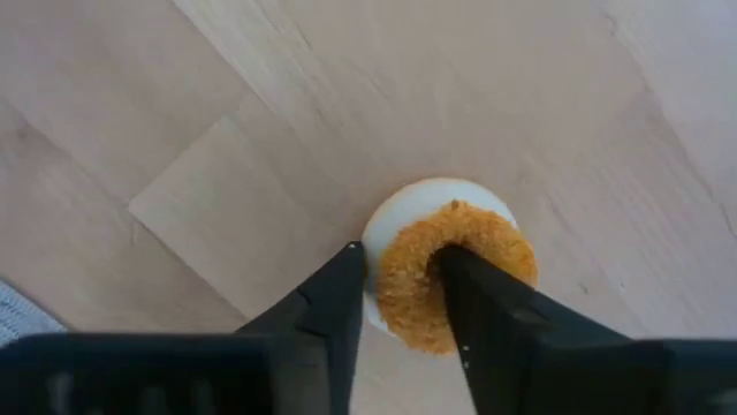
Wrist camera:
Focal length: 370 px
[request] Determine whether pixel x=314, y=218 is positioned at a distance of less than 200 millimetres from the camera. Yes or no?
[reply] Yes.
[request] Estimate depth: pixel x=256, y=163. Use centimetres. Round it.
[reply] 10 centimetres.
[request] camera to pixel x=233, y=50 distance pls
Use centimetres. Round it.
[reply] 10 centimetres.
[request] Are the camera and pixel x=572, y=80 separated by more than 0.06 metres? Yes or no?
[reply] Yes.
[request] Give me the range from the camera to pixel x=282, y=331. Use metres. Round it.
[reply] 0.06 metres.
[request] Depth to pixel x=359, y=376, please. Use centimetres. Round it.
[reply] 12 centimetres.
